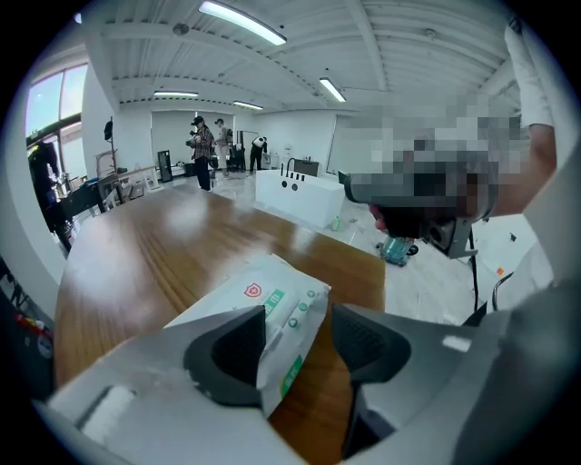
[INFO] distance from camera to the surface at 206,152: 2.15 m
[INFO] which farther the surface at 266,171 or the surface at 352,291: the surface at 266,171
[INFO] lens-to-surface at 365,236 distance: 2.02 m
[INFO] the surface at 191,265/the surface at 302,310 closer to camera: the surface at 302,310
